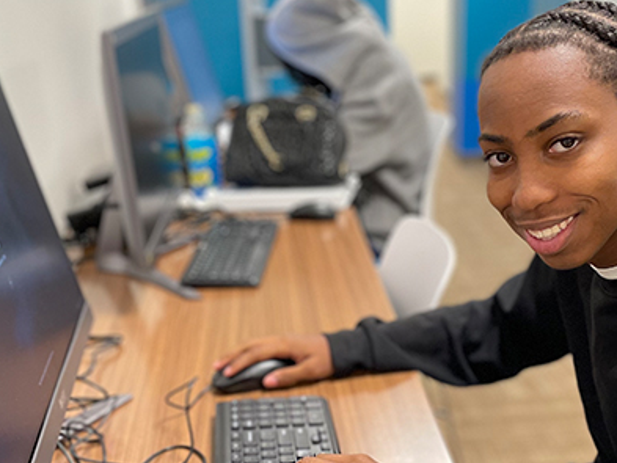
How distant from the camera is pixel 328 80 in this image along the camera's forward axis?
99.7 inches

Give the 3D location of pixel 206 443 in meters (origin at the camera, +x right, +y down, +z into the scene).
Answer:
(-0.13, 0.28, 1.02)

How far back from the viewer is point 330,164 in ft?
6.88

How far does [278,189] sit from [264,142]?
0.43 ft

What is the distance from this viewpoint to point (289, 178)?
83.2 inches

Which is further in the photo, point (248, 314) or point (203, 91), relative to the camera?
point (203, 91)

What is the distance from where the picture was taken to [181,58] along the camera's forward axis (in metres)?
2.72

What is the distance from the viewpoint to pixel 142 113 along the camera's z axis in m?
1.61

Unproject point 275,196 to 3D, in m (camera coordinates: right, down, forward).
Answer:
(-0.08, -0.09, 2.07)

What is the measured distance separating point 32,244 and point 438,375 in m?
0.61

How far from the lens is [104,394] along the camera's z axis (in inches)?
45.9

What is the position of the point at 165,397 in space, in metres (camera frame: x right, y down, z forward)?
(-0.21, 0.25, 1.15)

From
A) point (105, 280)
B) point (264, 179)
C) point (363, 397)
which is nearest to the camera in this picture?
point (363, 397)

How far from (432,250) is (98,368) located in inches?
26.5

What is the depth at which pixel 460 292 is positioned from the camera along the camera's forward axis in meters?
3.30

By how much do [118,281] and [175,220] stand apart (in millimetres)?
418

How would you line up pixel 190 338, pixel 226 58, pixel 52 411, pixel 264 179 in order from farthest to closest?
1. pixel 226 58
2. pixel 264 179
3. pixel 190 338
4. pixel 52 411

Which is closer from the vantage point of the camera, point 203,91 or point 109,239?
point 109,239

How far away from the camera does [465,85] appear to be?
17.9 ft

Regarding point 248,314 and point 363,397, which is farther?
point 248,314

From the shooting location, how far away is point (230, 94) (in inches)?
159

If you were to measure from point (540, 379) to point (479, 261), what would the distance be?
1133mm

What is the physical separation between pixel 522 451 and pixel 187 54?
178cm
